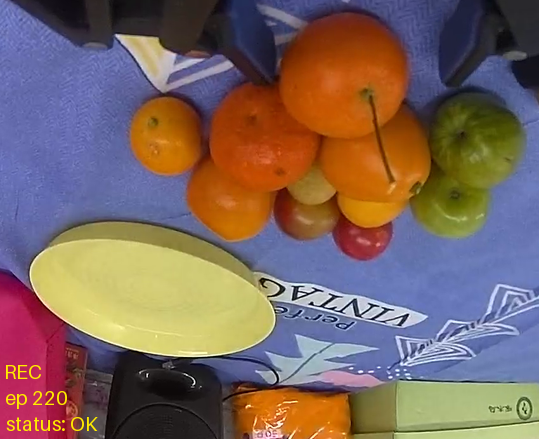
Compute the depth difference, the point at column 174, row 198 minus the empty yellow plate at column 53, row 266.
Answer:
About -2.4 inches.
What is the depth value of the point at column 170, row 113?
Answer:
About 7.0 inches.
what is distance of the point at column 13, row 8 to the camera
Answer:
About 5.7 inches.
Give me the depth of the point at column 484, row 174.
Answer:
About 6.6 inches.
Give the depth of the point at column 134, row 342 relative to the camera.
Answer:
About 15.9 inches.
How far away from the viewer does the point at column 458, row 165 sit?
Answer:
About 6.6 inches.
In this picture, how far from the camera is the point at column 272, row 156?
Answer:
About 6.5 inches.
